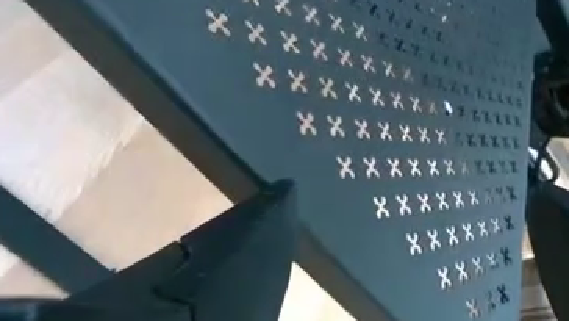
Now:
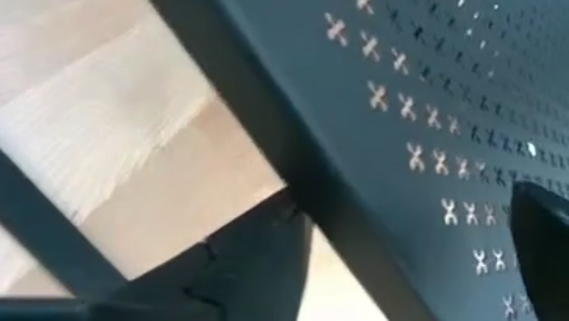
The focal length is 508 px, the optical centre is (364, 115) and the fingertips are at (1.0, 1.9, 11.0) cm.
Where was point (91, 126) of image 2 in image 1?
[55, 132]
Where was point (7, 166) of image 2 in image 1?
out of view
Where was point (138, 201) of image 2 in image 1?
[107, 197]
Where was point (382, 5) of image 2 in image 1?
out of view
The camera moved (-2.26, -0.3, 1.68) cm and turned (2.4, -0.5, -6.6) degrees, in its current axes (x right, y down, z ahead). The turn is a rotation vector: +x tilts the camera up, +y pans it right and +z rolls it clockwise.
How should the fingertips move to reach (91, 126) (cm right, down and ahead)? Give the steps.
In image 1: (55, 132)
Lens distortion: small, but there's too little parallax to triangulate reliably
Depth by eye ≈ 19.0 cm
Right of the camera = (x - centre x) · depth / focal length = (91 - 364) · 19.0 / 508 = -10.2 cm
Down from the camera = (y - centre y) · depth / focal length = (126 - 115) · 19.0 / 508 = 0.4 cm
From the fingertips = (right, down, depth) - fingertips = (-10.2, 0.4, 19.0) - (1.0, 1.9, 11.0) = (-11.2, -1.5, 8.0) cm
Is that point where the fingertips would close? no
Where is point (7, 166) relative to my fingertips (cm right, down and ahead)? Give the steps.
In image 1: out of view, so can't triangulate
Depth by eye ≈ 16.4 cm
Right of the camera ≈ -11.7 cm
Down from the camera ≈ 1.7 cm
From the fingertips = (right, down, depth) - fingertips = (-11.7, 1.7, 16.4) - (1.0, 1.9, 11.0) = (-12.7, -0.2, 5.4) cm
Is that point where the fingertips would close? no
